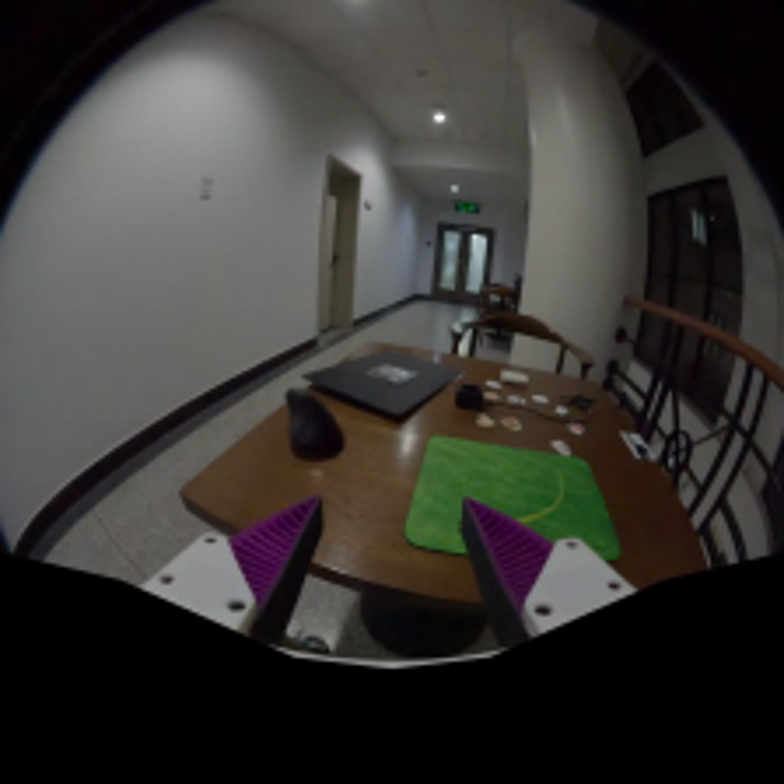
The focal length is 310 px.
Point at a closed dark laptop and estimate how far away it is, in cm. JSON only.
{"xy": [379, 383], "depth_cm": 58.5}
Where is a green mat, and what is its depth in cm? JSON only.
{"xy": [516, 495], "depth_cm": 34.1}
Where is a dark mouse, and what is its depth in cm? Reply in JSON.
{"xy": [313, 425], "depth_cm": 38.2}
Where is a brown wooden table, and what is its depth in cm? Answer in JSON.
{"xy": [351, 484], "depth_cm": 34.6}
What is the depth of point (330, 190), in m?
2.89
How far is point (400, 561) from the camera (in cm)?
25.1
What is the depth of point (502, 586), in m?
0.08
